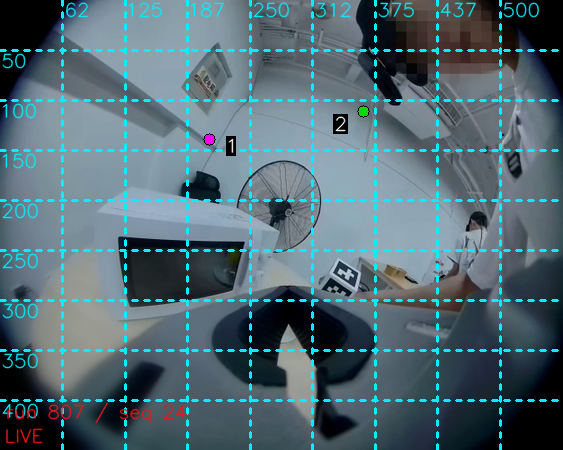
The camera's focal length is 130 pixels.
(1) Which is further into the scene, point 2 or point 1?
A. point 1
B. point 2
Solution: B
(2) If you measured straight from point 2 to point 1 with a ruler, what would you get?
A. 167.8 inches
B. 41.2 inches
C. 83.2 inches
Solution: C
